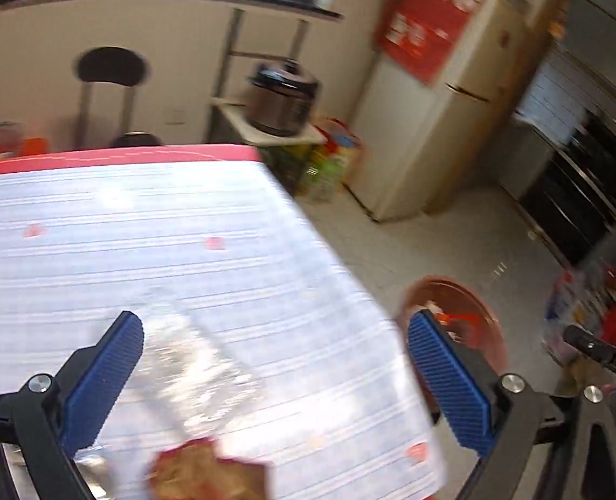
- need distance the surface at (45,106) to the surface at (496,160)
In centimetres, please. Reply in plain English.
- Straight-line distance, the surface at (45,106) to the surface at (496,160): 314.8 centimeters.
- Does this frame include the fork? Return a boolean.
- False
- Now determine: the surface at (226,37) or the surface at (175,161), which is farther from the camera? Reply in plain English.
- Comparing the surface at (175,161) and the surface at (226,37), the more distant object is the surface at (226,37).
